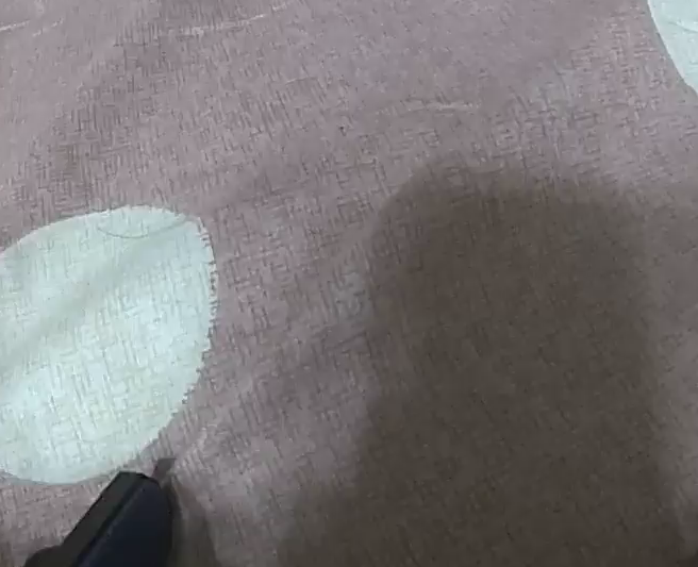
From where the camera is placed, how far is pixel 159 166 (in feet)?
0.516

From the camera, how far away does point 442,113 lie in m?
0.156

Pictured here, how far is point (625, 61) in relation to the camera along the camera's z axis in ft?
0.476

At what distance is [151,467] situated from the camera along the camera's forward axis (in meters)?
0.112

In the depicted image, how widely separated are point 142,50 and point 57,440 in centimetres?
12.4

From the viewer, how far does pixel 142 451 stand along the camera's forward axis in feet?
0.375

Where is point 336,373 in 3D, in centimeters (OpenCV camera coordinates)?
(-0.2, 1.6, 11.7)

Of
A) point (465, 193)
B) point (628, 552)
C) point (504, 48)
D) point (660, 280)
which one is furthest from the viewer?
point (504, 48)

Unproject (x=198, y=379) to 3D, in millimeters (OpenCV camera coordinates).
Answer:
(-29, 18, 120)

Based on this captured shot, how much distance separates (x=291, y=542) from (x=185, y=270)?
0.198 feet

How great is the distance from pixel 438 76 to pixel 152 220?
81 millimetres

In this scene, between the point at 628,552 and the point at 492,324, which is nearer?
the point at 628,552

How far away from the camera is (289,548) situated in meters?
0.103

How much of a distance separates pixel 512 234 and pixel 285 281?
0.152 feet

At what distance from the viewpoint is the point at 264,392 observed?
11.6 cm

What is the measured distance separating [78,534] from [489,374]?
2.94 inches

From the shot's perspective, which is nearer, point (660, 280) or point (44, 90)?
point (660, 280)

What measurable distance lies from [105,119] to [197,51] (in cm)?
3.4

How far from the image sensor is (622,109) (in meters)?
0.133

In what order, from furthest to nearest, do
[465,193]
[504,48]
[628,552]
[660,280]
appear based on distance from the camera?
[504,48] > [465,193] > [660,280] > [628,552]

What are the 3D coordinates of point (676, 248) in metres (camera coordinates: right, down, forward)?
(0.065, -0.007, 0.119)

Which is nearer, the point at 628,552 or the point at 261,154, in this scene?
the point at 628,552

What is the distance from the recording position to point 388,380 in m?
0.115
